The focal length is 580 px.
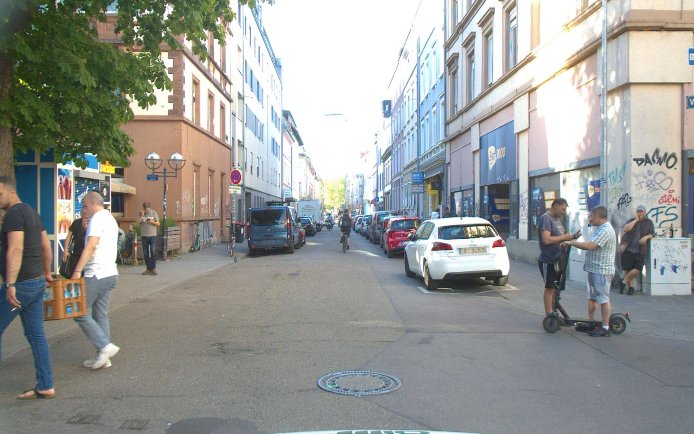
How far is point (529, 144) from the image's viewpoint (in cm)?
1753

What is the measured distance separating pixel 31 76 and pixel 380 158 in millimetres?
67958

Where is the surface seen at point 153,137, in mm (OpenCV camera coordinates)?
(-7804, -2846, 22850)

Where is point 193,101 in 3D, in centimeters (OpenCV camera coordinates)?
(-668, -448, 2445)

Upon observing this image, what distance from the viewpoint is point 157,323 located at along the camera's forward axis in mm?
8442

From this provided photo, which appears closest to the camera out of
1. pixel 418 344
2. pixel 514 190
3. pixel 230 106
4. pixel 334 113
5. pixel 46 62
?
pixel 418 344

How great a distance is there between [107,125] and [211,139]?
16855 millimetres

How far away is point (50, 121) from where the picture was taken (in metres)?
10.9

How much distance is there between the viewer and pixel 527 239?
17.5m

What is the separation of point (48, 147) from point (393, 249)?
503 inches

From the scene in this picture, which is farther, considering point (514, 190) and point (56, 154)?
point (514, 190)

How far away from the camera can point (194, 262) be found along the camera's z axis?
19.6 meters

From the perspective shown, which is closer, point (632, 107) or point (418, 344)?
point (418, 344)

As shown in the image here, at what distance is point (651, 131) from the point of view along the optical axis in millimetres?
11521

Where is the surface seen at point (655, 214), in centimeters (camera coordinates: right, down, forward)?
(598, 2, 1154)

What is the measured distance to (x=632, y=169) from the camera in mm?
11586

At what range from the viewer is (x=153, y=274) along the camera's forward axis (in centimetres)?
1483

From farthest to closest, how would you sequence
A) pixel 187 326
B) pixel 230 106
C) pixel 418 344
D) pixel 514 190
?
pixel 230 106 > pixel 514 190 > pixel 187 326 > pixel 418 344

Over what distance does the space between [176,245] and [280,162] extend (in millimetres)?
41589

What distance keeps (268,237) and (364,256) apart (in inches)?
186

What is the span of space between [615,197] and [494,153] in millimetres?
9042

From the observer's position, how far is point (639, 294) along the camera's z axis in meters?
11.0

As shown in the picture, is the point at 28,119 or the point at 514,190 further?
the point at 514,190
